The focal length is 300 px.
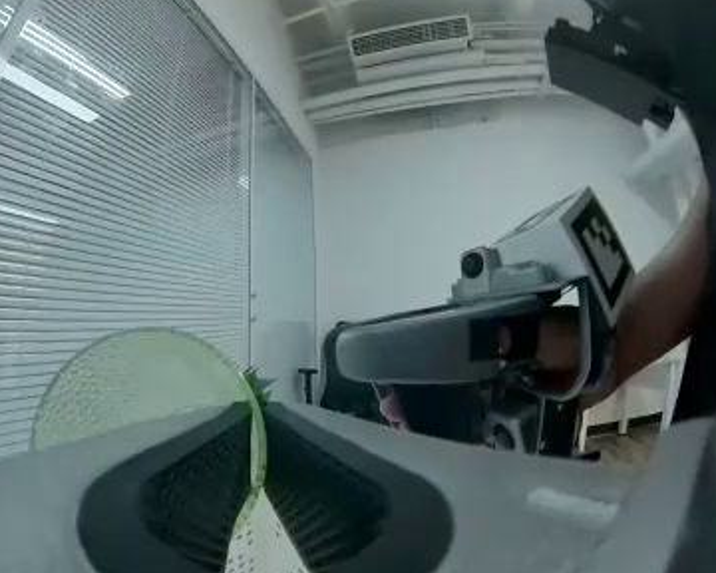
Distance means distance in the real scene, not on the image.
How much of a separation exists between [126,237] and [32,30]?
577mm

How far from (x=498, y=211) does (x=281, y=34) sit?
223.0 centimetres

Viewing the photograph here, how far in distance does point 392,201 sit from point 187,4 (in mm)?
2017

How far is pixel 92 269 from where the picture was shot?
506 mm

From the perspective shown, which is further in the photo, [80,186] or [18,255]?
[80,186]

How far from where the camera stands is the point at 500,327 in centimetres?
14.1

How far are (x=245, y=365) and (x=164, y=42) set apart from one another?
1320 mm

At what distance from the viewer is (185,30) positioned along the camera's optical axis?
0.81 m

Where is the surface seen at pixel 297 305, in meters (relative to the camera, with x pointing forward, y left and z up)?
(1.881, 0.376, -0.124)

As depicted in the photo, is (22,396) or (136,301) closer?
(22,396)

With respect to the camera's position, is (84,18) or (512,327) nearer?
(512,327)

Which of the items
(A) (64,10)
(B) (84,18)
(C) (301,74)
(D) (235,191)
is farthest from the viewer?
(C) (301,74)

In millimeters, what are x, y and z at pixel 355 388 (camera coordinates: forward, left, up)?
(2134, 1, -723)

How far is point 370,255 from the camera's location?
2.47 meters

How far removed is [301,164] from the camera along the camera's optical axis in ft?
7.07

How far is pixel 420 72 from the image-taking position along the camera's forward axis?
2.08m

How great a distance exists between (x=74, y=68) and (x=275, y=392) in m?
1.57

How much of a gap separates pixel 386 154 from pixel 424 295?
1.26 m

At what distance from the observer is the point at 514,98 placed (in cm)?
253.9

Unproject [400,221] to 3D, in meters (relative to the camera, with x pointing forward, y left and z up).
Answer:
(2.495, -0.360, 0.521)

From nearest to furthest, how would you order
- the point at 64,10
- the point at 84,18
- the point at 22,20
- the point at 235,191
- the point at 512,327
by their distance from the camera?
the point at 512,327 → the point at 22,20 → the point at 64,10 → the point at 84,18 → the point at 235,191

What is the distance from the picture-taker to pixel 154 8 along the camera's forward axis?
625mm

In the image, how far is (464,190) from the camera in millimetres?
2490
